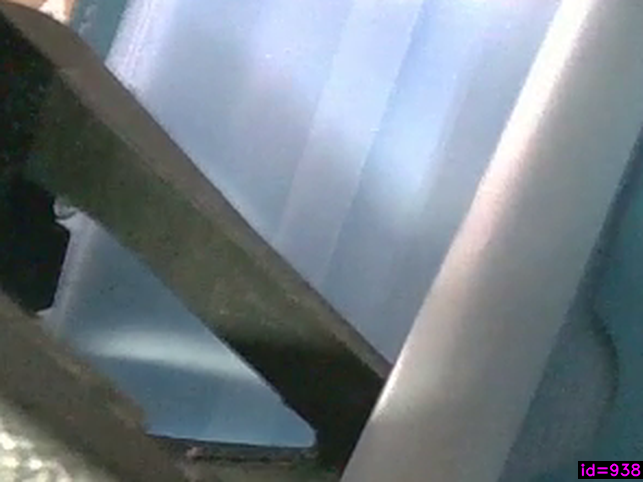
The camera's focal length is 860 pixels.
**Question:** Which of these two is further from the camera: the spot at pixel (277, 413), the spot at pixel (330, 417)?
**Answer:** spot at pixel (277, 413)

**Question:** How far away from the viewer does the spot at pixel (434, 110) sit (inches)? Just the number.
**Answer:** 5.1

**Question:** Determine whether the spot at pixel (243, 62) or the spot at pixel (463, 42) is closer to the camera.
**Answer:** spot at pixel (463, 42)

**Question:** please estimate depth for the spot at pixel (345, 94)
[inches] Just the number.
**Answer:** 5.5

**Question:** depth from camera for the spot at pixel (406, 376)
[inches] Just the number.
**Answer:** 3.5

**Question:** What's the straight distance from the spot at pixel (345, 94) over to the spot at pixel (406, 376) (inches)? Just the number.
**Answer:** 2.5

